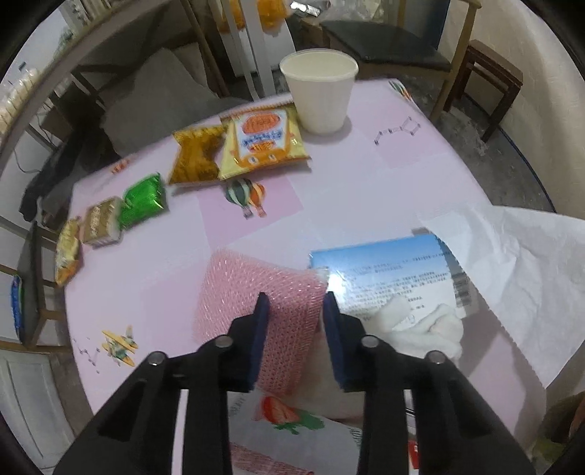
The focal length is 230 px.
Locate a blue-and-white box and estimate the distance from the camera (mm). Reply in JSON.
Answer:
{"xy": [388, 274], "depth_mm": 141}

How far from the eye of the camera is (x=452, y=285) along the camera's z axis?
0.132 meters

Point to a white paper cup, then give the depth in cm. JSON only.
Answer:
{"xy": [318, 91], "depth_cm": 17.3}

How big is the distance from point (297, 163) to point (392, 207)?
101mm

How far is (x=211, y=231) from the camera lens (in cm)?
20.3

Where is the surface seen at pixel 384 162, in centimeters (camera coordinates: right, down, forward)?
(9.4, -8.6, 20.6)

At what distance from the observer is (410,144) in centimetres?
21.0

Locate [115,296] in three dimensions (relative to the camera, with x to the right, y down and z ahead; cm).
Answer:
(-20.2, 5.8, 19.5)

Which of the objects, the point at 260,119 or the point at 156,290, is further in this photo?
the point at 260,119

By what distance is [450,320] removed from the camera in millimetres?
117

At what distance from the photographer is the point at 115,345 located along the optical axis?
17.6cm

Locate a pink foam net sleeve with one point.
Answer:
(234, 293)

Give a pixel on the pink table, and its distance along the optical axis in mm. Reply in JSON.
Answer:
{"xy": [366, 190], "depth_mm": 198}

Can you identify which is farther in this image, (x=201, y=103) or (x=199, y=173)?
(x=201, y=103)

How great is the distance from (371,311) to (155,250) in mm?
209

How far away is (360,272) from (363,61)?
1.804ft

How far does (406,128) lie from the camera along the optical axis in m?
0.219

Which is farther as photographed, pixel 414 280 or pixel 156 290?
pixel 156 290

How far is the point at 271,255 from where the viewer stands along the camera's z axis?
18.9cm

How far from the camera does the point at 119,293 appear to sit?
0.641ft

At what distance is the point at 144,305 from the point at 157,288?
0.026m
